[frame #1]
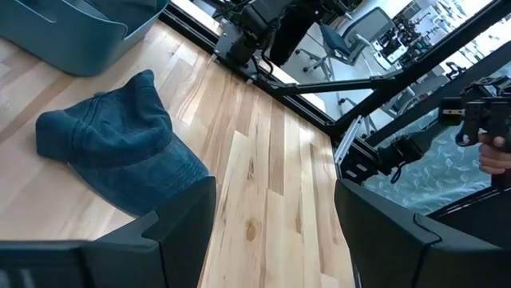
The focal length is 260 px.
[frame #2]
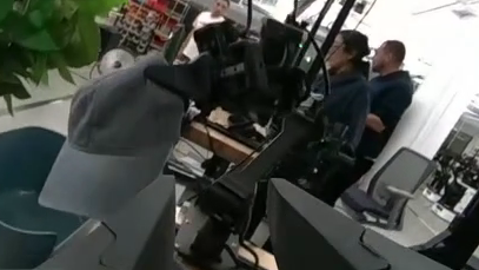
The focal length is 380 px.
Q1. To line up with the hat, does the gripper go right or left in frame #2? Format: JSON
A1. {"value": "left"}

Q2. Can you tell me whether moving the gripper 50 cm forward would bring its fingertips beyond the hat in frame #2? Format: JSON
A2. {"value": true}

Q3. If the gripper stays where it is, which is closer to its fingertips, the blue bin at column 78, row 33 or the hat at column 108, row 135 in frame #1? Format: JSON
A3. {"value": "hat"}

